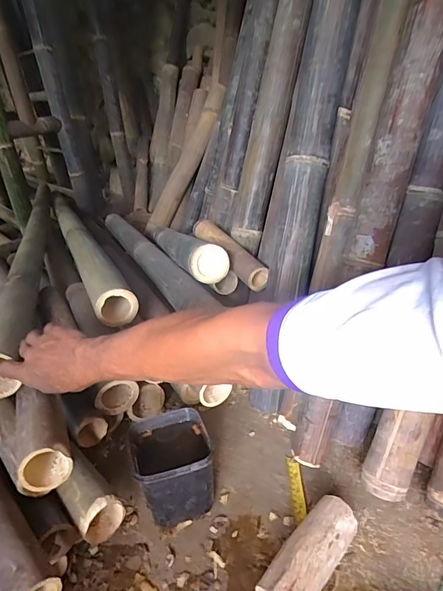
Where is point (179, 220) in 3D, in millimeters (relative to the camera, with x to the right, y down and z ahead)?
(-167, -294, 1550)

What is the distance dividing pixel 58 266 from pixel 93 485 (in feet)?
2.324

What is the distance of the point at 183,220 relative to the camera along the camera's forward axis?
153.7 cm

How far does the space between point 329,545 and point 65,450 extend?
0.339 metres

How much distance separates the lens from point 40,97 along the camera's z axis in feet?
5.903

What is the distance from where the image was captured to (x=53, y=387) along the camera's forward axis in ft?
1.613

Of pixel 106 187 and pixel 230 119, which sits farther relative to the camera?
pixel 106 187

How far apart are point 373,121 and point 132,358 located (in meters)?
0.472

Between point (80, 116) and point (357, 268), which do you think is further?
point (80, 116)

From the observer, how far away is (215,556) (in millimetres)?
533

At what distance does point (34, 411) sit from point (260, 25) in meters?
0.888

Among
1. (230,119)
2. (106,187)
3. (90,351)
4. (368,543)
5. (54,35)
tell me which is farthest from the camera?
(106,187)

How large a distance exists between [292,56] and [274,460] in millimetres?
741

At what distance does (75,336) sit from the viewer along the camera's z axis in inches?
19.56

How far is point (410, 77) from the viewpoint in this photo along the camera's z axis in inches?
19.82

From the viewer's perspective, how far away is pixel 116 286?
0.669 m

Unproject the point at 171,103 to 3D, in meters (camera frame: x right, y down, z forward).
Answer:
(-0.217, -0.837, 1.718)

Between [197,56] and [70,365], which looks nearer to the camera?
[70,365]

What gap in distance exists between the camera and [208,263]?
0.716 m

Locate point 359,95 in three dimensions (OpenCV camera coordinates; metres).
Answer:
(0.203, -0.295, 0.580)

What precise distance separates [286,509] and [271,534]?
1.76 inches

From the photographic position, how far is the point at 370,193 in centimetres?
54.3

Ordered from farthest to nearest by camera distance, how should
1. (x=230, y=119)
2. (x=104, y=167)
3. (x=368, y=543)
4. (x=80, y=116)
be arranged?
1. (x=104, y=167)
2. (x=80, y=116)
3. (x=230, y=119)
4. (x=368, y=543)
